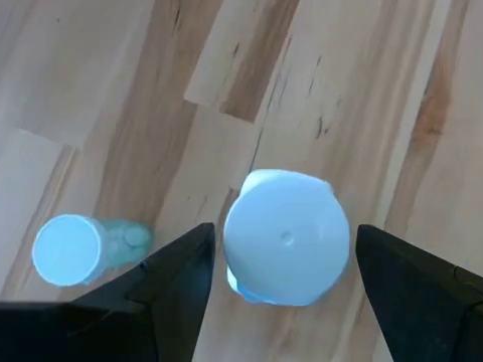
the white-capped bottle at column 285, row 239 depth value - 0.093 m
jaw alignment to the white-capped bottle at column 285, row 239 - Left: 0.004 m, up: 0.008 m
